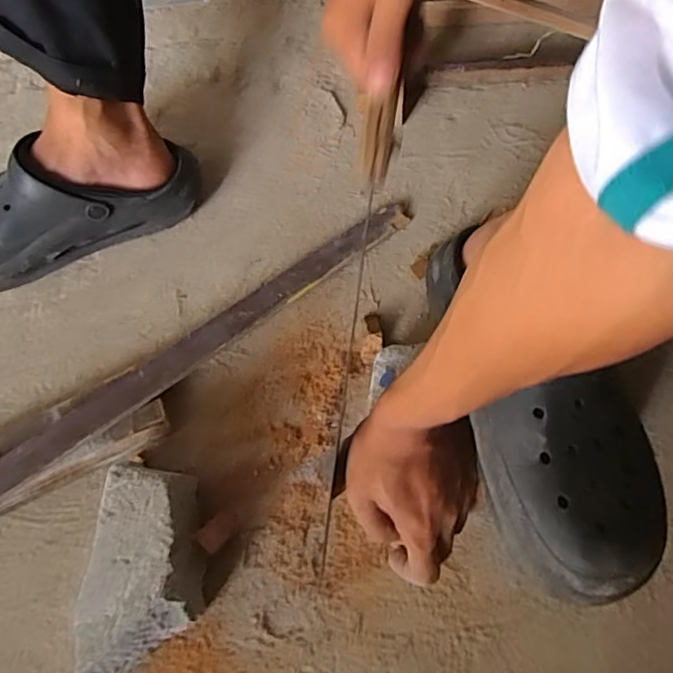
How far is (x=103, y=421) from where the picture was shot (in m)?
0.514

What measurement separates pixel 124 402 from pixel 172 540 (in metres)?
0.136

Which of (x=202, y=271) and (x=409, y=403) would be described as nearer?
(x=409, y=403)

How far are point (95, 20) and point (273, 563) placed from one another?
1.594 ft

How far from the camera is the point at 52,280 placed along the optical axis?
587mm

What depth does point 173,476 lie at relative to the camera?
47.0 cm

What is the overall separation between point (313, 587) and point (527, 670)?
0.583ft

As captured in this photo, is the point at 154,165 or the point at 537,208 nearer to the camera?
the point at 537,208

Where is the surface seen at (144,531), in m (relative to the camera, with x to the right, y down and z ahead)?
(-0.143, 0.142, 0.448)

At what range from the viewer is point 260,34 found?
0.672m

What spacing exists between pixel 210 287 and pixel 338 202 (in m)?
0.163

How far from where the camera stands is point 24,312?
0.583 meters

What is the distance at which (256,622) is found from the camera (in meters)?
0.491

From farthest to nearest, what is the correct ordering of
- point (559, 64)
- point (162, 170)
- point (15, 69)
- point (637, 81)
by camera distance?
point (15, 69), point (559, 64), point (162, 170), point (637, 81)

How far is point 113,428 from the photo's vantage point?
0.518m

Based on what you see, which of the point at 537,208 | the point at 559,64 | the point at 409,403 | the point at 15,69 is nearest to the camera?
the point at 537,208

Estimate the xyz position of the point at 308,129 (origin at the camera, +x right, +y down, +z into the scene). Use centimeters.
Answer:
(-3.2, -24.3, 62.7)

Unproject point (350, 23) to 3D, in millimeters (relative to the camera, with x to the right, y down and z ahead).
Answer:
(9, -191, 318)

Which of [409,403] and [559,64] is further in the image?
[559,64]

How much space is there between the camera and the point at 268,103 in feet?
2.106

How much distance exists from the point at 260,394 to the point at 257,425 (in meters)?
0.030

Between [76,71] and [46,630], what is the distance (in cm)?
46.8

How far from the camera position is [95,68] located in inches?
18.71
